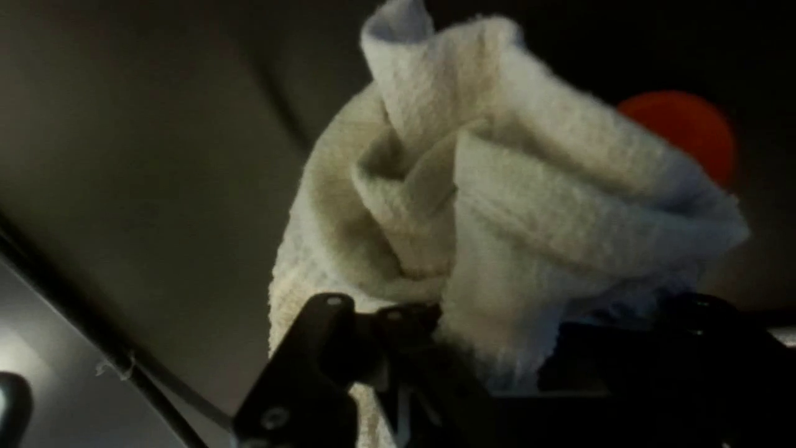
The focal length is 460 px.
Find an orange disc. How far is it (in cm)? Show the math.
Position in the image: (690, 134)
Edges: (644, 92), (736, 159)
Size in pixels = √((736 − 644)² + (159 − 92)²) = 114 px
True size ≈ 3.0 cm
Distance from the camera = focal length × true size / size in pixels = 460 × 3.0 / 114 = 12.1 cm
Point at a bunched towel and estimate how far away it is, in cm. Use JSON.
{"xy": [541, 212], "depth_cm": 11.1}
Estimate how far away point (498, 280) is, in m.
0.116
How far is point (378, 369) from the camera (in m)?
0.121
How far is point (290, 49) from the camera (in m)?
0.149
